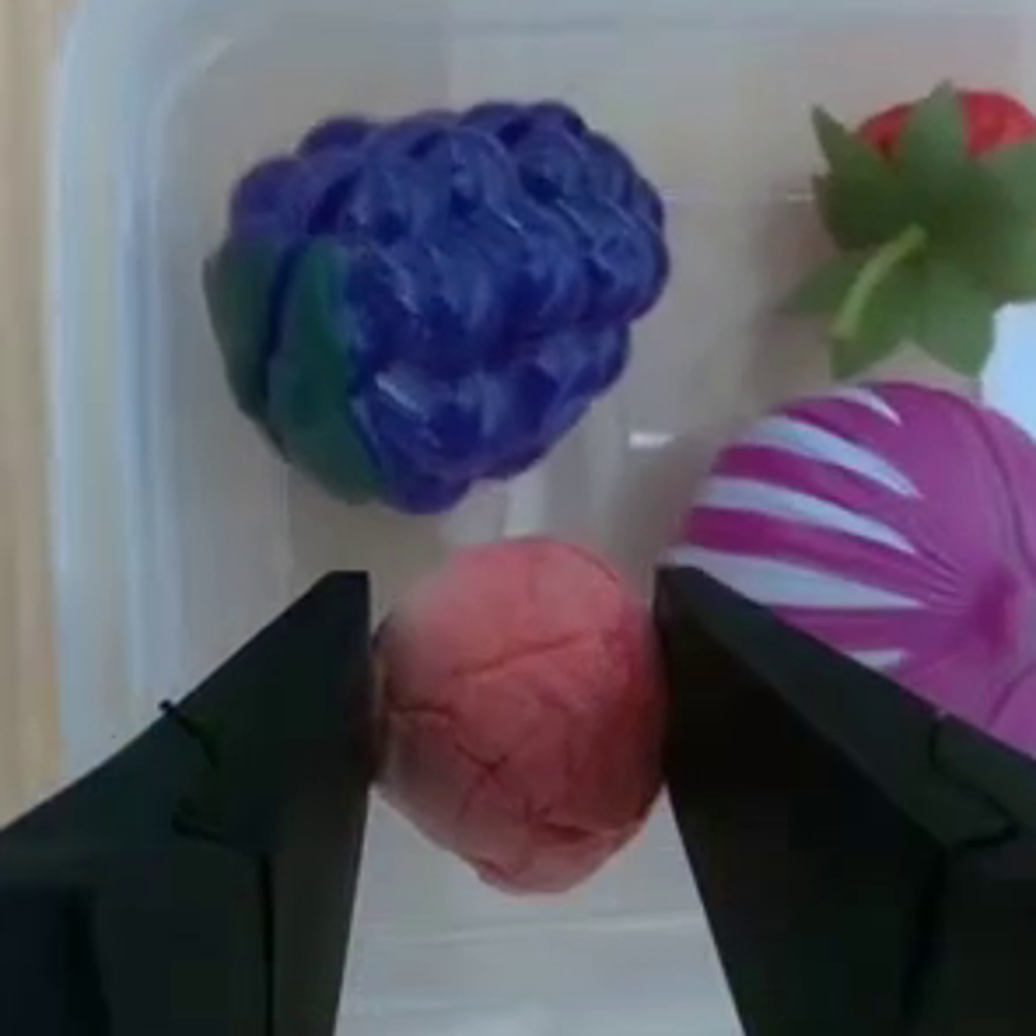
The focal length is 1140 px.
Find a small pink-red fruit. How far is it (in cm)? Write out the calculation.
Position in the image: (516, 715)
Edges: (519, 540), (519, 890)
Size in pixels = 890 − 540 = 350 px
True size ≈ 3.0 cm
Distance from the camera = focal length × true size ÷ size in pixels = 1140 × 3.0 ÷ 350 = 9.8 cm
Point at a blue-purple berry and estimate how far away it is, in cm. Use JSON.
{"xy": [432, 313], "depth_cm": 12.1}
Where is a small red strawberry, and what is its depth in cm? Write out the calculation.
Position in the image: (950, 201)
Edges: (940, 358), (949, 85)
Size in pixels = √((949 − 940)² + (358 − 85)²) = 273 px
True size ≈ 3.5 cm
Distance from the camera = focal length × true size ÷ size in pixels = 1140 × 3.5 ÷ 273 = 14.6 cm
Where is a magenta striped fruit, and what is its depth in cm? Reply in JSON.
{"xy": [908, 572], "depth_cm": 12.9}
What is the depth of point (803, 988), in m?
0.073
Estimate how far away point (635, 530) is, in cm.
16.7
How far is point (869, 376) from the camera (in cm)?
15.1
